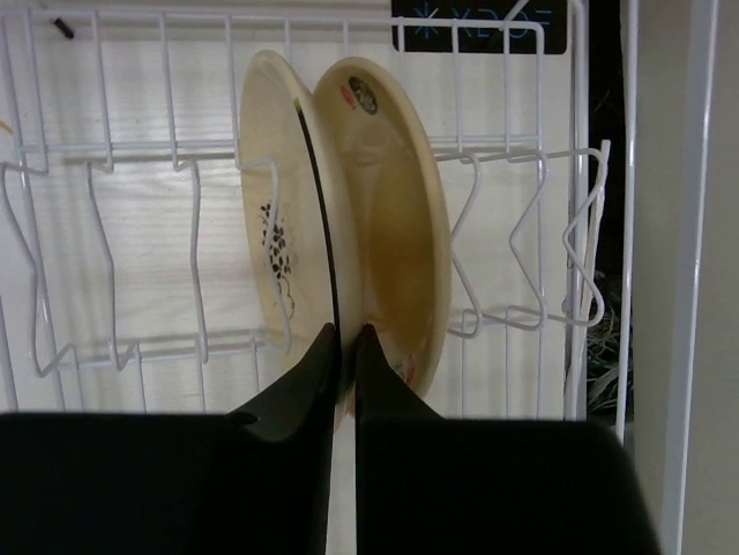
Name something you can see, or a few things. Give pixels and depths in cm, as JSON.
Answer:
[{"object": "rack", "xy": [104, 150], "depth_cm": 24.3}]

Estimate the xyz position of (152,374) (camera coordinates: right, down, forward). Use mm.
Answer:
(-128, 53, 265)

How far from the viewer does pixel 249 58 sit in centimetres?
24.7

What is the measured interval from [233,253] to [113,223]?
0.219 feet

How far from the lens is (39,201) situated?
0.241 metres

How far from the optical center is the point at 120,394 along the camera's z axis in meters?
0.263

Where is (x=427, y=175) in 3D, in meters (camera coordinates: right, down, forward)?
(0.017, -0.032, 0.132)

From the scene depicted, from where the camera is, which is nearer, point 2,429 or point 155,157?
point 2,429

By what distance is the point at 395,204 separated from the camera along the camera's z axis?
16.0 centimetres

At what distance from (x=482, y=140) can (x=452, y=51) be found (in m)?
0.054

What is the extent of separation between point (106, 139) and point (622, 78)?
313 mm

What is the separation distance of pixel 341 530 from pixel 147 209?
0.237 meters

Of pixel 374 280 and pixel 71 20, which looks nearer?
pixel 374 280

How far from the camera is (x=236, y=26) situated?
24.4 centimetres

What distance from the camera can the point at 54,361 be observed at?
0.831 feet

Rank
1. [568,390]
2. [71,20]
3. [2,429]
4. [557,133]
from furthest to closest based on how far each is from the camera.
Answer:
[568,390] > [557,133] > [71,20] > [2,429]

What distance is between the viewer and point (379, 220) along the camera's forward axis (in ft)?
0.560

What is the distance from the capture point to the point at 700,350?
294 millimetres
